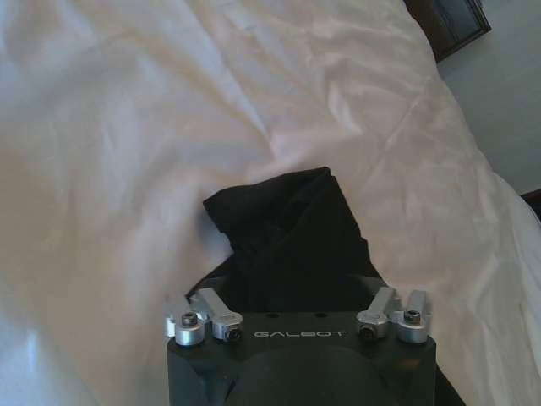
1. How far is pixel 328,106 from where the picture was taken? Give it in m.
0.403 metres.
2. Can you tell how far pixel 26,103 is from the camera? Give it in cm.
16.6 centimetres.
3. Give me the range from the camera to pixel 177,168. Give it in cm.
22.2 centimetres.
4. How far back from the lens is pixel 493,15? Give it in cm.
272.9 centimetres.
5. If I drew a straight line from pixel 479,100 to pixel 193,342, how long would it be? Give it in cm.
362.9 centimetres.
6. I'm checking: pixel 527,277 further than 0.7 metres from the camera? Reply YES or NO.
YES.
